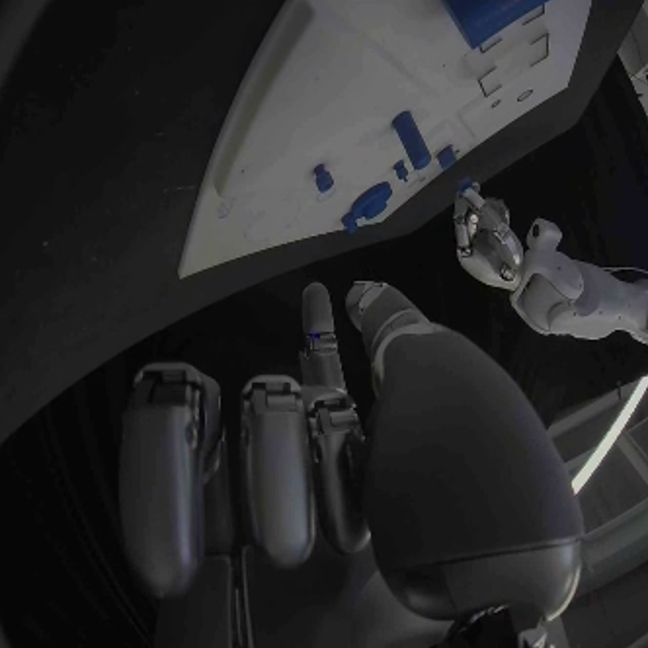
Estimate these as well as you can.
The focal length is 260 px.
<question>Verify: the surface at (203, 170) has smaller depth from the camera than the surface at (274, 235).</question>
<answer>yes</answer>
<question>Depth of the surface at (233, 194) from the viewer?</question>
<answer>approx. 15.9 cm</answer>
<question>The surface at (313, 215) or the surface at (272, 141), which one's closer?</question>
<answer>the surface at (272, 141)</answer>
